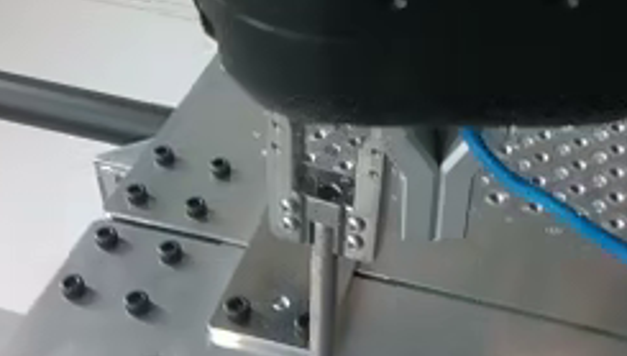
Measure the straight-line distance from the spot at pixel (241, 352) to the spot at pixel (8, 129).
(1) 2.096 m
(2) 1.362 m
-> (2)
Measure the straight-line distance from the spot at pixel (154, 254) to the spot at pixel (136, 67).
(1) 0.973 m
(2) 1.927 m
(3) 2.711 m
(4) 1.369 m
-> (4)
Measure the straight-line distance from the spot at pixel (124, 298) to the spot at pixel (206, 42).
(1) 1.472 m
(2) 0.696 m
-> (1)
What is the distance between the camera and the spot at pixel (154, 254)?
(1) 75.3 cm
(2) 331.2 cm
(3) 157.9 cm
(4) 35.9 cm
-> (4)
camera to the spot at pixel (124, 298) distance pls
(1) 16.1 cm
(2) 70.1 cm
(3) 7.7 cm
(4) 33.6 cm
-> (4)
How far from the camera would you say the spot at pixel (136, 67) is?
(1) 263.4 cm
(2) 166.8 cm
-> (2)
